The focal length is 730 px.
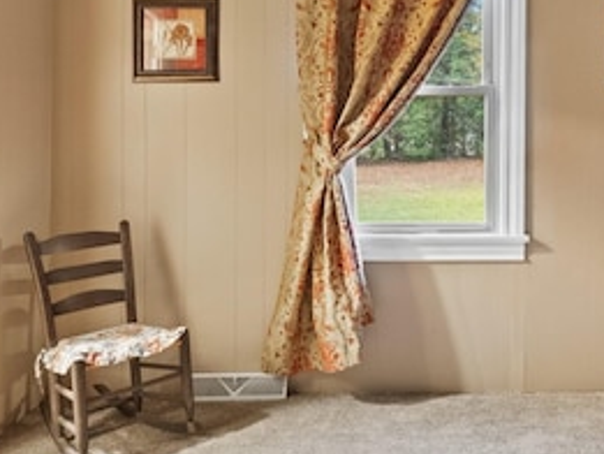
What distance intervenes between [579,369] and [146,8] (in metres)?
2.62

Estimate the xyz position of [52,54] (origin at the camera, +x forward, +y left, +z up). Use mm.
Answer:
(3503, 1129, 810)

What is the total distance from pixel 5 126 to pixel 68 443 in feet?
4.26

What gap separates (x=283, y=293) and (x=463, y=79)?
1287 mm

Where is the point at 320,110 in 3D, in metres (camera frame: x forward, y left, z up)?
(3.22, -0.09, 0.52)

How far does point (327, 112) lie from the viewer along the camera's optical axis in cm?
320

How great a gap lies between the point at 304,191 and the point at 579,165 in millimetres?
1275

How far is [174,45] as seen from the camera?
3411mm

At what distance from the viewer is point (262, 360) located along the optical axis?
11.3 ft

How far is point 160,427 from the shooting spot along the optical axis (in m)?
3.26

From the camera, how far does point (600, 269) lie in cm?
329

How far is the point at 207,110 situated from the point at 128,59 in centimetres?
43

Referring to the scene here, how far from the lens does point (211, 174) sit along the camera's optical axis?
349 cm

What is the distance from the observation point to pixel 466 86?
3.32m

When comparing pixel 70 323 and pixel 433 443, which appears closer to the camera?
pixel 433 443

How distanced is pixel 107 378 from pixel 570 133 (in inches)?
96.1

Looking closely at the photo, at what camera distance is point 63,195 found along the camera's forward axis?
11.8 ft

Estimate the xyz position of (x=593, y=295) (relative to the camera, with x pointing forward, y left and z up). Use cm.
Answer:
(331, -137, -32)

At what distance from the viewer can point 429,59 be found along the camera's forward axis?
312 cm

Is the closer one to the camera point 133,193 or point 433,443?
point 433,443
